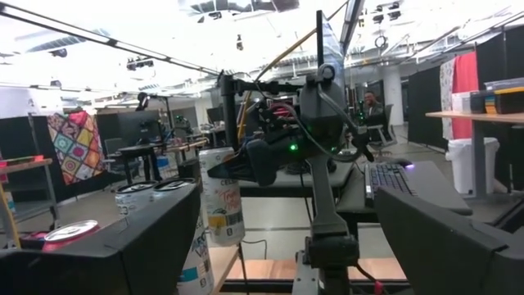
**Question:** In image pixels, stepping by dx = x of the red can near <75, 230> minus x of the white can near <221, 195> moves you which way, right or left?
**Answer:** Left

**Question:** From the camera's view, does putting your hand on the left side of the white can near <221, 195> and pushing move the white can near <221, 195> toward the red can near <75, 230>?
**Answer:** No

